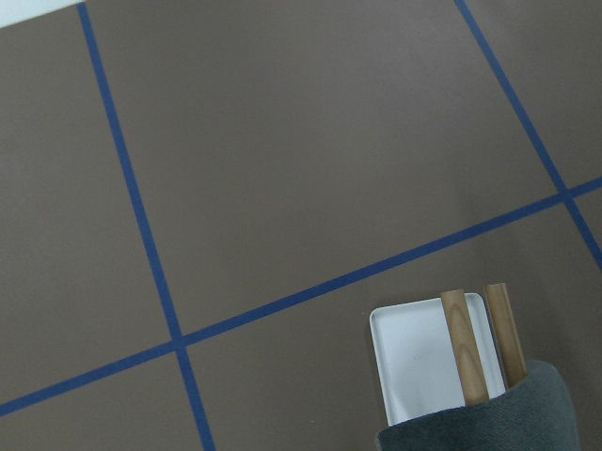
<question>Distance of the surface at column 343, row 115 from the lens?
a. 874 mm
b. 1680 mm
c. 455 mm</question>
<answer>c</answer>
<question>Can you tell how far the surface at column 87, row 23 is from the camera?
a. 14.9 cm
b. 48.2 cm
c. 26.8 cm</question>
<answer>b</answer>
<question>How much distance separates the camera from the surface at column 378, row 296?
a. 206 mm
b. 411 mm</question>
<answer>b</answer>
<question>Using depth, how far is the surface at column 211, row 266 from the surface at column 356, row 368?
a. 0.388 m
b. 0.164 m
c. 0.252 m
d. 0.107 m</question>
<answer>b</answer>
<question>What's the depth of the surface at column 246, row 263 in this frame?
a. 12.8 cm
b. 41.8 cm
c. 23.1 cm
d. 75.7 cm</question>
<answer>b</answer>
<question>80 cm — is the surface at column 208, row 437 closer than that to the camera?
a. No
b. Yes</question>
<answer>b</answer>
